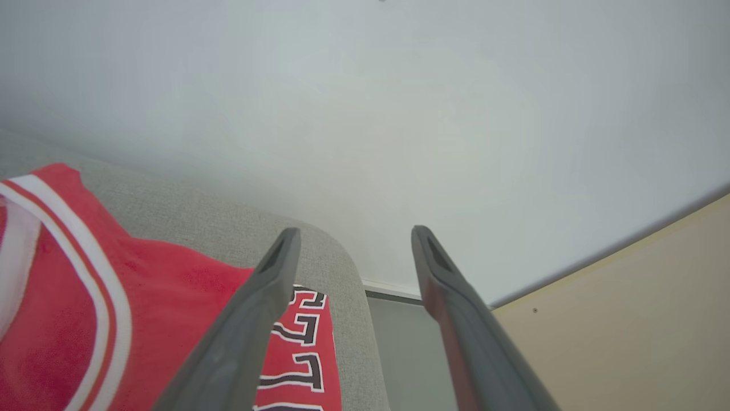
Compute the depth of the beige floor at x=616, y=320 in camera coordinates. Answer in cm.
Along the camera's viewing axis, the beige floor at x=616, y=320 is 61.0 cm out.

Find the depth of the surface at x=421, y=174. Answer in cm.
In this image, the depth of the surface at x=421, y=174 is roughly 41.7 cm.

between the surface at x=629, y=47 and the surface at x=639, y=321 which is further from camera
Of the surface at x=629, y=47 and the surface at x=639, y=321, the camera is farther from the surface at x=639, y=321.

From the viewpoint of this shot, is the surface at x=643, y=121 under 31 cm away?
No

